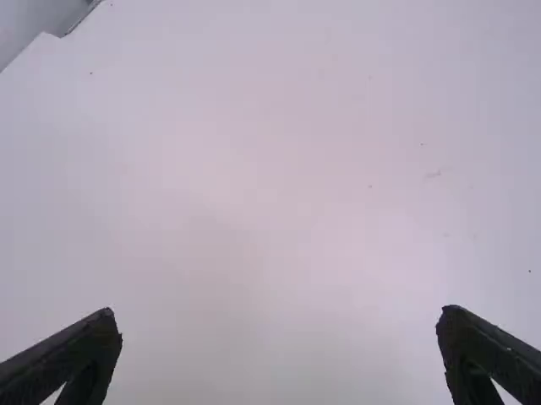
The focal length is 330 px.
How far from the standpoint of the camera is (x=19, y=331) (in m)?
0.210

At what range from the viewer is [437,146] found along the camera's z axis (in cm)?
22.1

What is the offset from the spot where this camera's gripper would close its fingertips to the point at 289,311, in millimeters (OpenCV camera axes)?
(6, 28, 100)

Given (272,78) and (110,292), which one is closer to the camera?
(110,292)

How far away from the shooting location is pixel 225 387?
184mm

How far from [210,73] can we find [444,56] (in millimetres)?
182

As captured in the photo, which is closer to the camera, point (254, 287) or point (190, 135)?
point (254, 287)

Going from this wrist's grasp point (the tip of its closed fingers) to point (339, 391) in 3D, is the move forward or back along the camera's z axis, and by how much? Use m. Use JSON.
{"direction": "forward", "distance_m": 0.082}

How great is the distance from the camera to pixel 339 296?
0.194 metres

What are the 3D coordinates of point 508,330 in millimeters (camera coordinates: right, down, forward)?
(125, 68, 177)

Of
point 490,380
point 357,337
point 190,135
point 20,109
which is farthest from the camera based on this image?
point 20,109

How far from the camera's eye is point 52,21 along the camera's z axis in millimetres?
338

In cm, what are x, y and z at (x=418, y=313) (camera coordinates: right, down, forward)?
(8.0, 6.1, 18.6)

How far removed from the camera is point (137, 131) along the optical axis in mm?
257

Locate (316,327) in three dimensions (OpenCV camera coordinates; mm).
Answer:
(22, 70, 189)

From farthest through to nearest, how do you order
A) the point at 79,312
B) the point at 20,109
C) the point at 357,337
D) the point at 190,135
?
1. the point at 20,109
2. the point at 190,135
3. the point at 79,312
4. the point at 357,337

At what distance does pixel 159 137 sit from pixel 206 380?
0.173 m

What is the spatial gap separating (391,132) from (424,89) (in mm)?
44

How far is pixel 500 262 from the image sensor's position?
0.190 metres

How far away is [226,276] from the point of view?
20.7 centimetres

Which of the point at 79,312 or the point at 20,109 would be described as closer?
the point at 79,312

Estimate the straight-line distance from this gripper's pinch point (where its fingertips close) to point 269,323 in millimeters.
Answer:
105

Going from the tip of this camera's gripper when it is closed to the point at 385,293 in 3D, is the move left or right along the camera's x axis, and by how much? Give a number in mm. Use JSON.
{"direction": "right", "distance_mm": 62}

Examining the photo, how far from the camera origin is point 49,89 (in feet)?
0.941

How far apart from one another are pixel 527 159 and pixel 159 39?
0.993 ft

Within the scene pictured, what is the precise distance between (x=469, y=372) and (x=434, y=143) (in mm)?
173

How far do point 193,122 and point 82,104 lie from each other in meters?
0.105
